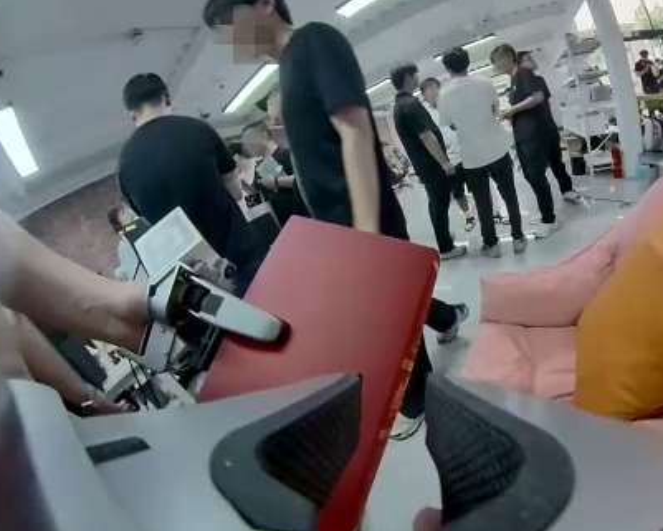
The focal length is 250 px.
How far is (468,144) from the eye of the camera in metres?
1.440

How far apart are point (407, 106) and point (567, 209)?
1.984 meters

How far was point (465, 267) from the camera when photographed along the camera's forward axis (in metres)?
1.898

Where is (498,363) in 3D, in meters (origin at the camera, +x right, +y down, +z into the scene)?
(0.460, 0.290, 0.581)

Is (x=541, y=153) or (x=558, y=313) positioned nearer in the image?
(x=558, y=313)

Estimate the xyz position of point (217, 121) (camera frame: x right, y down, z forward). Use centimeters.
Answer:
(-214.0, -248.9, 408.8)

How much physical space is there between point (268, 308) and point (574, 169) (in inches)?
172.08

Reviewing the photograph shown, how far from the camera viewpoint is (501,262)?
169.6cm

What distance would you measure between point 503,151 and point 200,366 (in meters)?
1.946

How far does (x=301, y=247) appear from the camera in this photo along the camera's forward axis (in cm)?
26.8

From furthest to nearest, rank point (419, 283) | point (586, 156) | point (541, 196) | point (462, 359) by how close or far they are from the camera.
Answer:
point (586, 156) → point (541, 196) → point (462, 359) → point (419, 283)

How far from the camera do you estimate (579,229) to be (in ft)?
4.787

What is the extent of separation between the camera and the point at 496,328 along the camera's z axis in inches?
26.07

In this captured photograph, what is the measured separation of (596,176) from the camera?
6.593ft

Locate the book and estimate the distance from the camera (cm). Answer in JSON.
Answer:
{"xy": [333, 315], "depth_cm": 22.5}

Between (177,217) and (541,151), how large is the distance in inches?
94.10

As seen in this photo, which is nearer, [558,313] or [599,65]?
[558,313]

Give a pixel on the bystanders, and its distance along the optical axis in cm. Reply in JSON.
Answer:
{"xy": [473, 148], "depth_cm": 142.8}

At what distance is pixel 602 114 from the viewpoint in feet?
5.536
